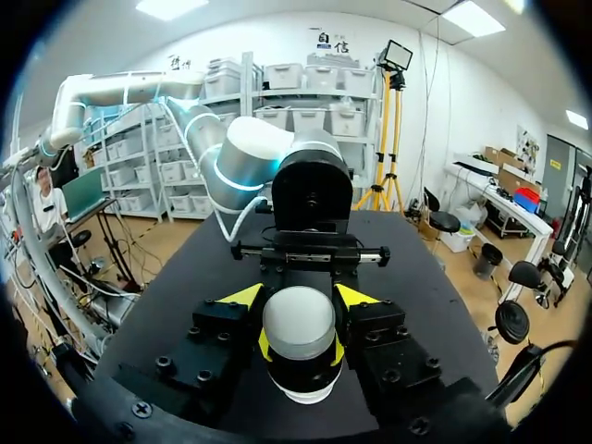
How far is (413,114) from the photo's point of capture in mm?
1763

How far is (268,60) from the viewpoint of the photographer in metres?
1.638

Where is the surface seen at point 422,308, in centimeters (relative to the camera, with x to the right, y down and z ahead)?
(22.7, 16.8, 28.2)

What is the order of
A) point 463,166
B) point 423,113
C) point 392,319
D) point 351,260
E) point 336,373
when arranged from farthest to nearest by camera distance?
point 423,113, point 463,166, point 351,260, point 336,373, point 392,319

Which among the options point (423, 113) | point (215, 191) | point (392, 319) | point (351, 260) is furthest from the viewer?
point (423, 113)

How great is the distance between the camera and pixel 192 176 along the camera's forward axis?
68.34 inches

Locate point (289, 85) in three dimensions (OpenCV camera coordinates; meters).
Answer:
(-0.086, -1.122, 1.375)

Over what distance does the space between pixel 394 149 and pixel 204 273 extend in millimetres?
1892

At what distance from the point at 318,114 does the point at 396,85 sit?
31.98 inches

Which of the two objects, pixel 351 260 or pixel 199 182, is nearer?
pixel 351 260

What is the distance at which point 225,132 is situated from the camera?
37.3cm

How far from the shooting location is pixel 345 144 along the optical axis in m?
2.004

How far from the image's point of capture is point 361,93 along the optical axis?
4.492ft

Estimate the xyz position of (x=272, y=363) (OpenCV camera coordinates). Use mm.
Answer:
(-19, 98, 104)

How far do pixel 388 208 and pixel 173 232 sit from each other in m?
2.212

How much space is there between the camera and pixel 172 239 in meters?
1.722

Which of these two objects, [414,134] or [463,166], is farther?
[414,134]

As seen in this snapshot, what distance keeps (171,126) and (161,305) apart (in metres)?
2.004

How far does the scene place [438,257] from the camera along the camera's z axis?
5.102 ft

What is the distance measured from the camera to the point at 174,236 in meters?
1.769

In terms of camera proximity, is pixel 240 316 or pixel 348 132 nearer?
pixel 240 316

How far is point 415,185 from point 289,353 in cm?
260.9

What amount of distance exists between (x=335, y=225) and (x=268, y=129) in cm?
20.9
